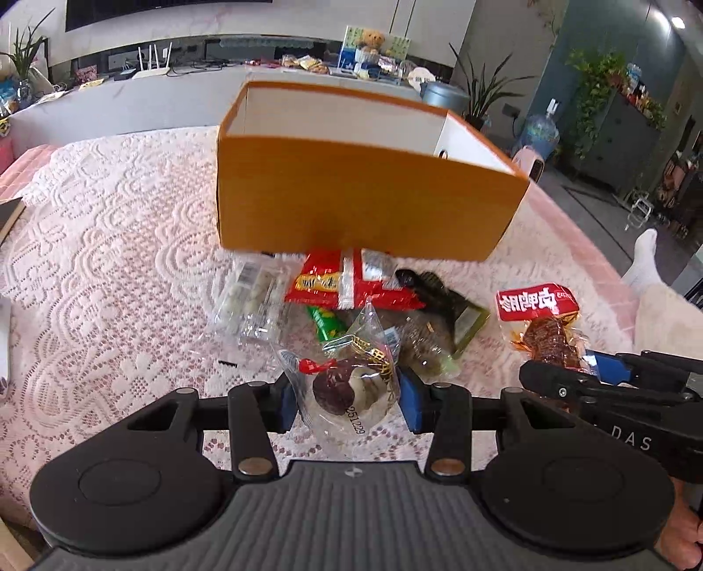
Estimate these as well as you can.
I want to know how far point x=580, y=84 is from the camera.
172.4 centimeters

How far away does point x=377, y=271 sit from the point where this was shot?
23.0 centimeters

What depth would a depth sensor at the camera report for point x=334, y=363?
13.0 centimeters

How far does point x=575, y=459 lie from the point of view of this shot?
5.3 centimeters

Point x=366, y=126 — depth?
41.6 centimeters

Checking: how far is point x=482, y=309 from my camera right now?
29.4 centimeters

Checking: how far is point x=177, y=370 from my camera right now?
20.6 centimeters

